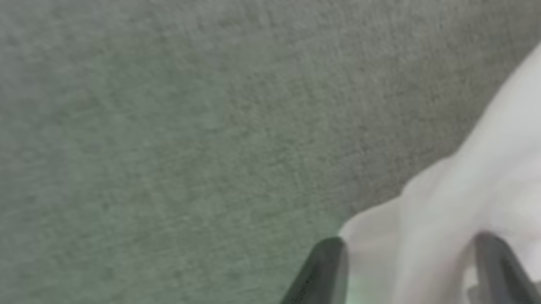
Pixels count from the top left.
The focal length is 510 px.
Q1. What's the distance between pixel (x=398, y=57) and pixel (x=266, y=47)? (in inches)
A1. 1.2

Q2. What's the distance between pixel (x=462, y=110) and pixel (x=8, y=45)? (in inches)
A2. 4.1

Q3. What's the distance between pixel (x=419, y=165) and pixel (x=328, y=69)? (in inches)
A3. 1.2

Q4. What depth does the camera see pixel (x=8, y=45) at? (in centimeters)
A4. 13.3

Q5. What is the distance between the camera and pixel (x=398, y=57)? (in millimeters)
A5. 116

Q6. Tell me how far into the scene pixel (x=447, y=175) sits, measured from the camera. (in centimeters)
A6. 11.2

